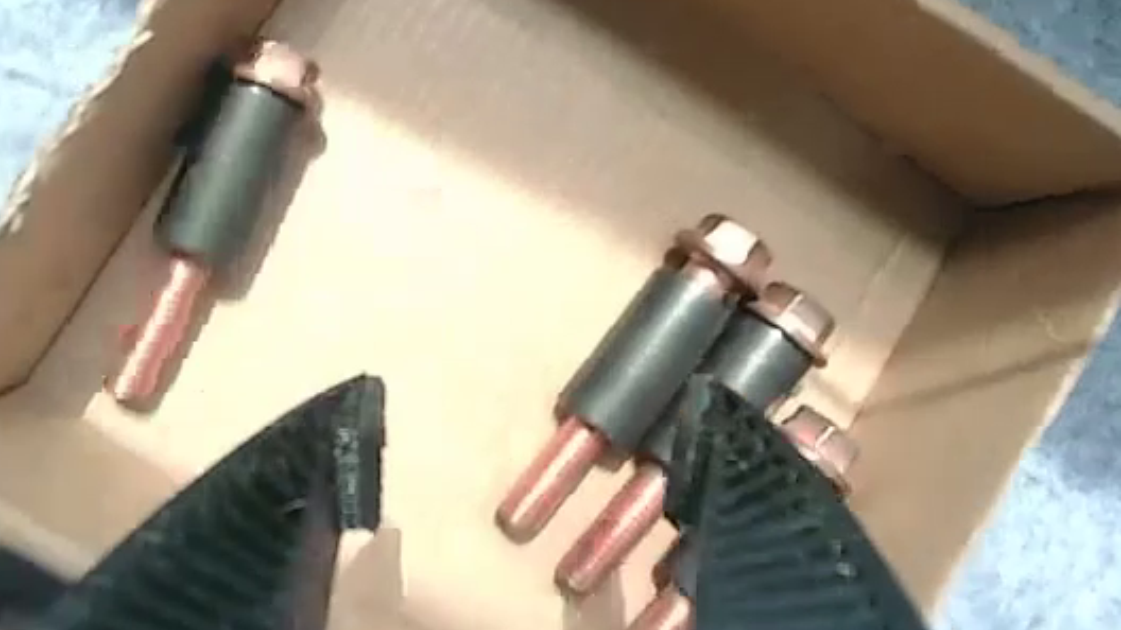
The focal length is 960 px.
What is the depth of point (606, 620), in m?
0.197
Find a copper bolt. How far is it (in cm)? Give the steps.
Pixel: (561, 465)
Endpoints: (505, 534), (591, 428)
Size in the image = √((591 - 505)² + (534 - 428)²) = 136 px
True size ≈ 2.7 cm
Depth = focal length × true size / size in the image = 960 × 2.7 / 136 = 19.1 cm
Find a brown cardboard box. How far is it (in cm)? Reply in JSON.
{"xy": [584, 32], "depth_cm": 20.2}
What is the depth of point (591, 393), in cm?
18.4
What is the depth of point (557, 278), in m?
0.199
